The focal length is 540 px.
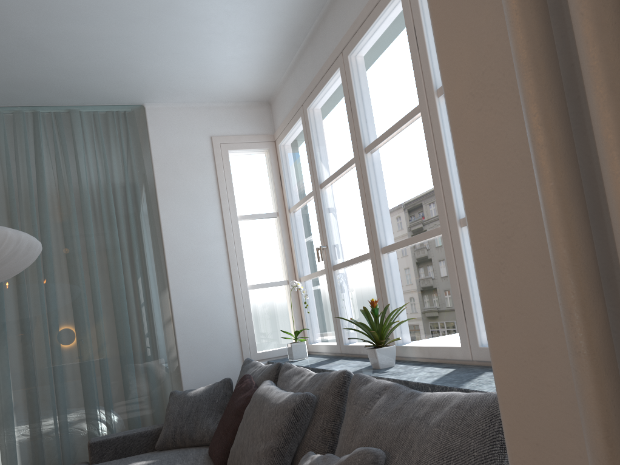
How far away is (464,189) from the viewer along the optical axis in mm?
529

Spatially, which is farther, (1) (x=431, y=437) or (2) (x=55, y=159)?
(2) (x=55, y=159)

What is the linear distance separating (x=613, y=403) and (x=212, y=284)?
12.0 feet

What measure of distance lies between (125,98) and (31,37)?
912mm

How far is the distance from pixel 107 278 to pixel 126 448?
45.2 inches

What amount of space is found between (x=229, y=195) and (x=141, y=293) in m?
0.96

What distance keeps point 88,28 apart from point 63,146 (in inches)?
41.7

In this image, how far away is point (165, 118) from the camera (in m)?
4.01

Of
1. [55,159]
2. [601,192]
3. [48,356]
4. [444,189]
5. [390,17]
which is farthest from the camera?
[390,17]

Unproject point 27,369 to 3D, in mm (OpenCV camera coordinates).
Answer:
(-1819, 880, 3400)

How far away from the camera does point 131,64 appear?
340 cm

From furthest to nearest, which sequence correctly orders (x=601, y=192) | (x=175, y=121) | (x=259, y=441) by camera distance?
(x=175, y=121) → (x=259, y=441) → (x=601, y=192)

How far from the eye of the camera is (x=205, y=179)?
4025mm

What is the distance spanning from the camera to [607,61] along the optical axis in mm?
334

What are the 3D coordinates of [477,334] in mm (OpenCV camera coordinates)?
(650, 396, 2055)

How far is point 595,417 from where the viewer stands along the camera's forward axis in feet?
1.16

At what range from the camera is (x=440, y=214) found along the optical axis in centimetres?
222

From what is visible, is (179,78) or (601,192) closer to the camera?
(601,192)

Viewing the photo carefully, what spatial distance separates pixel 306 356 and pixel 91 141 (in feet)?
6.92

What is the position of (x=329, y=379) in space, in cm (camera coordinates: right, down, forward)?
(7, 56, 201)

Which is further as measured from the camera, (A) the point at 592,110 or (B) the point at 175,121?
(B) the point at 175,121

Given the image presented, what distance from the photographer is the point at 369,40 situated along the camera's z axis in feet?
107

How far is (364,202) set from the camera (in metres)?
2.88
